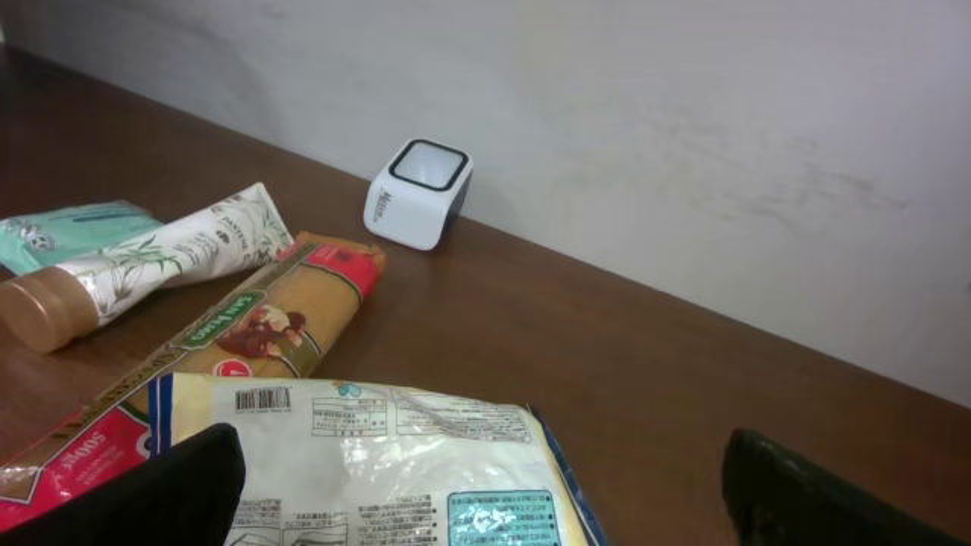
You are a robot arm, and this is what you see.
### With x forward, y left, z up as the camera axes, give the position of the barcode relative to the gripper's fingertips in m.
[0.157, 0.108, -0.029]

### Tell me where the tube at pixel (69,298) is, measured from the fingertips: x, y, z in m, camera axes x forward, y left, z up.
[0.201, 0.250, 0.019]

